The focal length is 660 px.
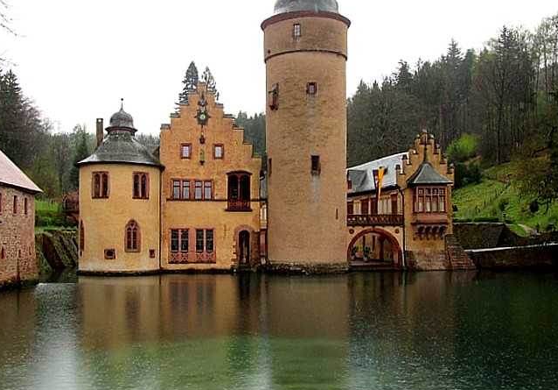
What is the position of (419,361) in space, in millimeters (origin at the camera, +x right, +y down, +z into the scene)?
(2649, 3143, 12617)

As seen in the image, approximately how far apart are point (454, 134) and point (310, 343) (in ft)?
190

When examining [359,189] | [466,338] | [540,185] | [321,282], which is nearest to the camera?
[466,338]

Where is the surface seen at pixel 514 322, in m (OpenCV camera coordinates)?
(6.16, 3.32, 17.57)

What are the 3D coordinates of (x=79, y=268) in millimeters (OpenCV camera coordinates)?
(-10150, 3731, 32880)

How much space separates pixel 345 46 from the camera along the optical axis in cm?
3446

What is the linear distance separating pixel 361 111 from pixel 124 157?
33.8m

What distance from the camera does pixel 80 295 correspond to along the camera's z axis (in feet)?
77.1

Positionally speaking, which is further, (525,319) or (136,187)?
(136,187)

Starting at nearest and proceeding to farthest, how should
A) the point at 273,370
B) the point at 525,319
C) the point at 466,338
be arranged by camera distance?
1. the point at 273,370
2. the point at 466,338
3. the point at 525,319

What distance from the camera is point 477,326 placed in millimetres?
16791

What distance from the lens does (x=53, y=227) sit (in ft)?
152

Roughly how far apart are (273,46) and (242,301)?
16.9m

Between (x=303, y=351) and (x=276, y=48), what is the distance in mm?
23405

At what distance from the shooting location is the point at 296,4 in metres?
33.6

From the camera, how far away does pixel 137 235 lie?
32.9m

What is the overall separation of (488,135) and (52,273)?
134ft

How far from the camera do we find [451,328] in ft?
54.1

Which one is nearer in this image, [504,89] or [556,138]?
[556,138]

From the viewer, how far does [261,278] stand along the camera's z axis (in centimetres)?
3167

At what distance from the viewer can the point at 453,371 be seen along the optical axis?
39.0ft

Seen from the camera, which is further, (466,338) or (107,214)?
(107,214)

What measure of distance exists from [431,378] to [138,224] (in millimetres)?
23690
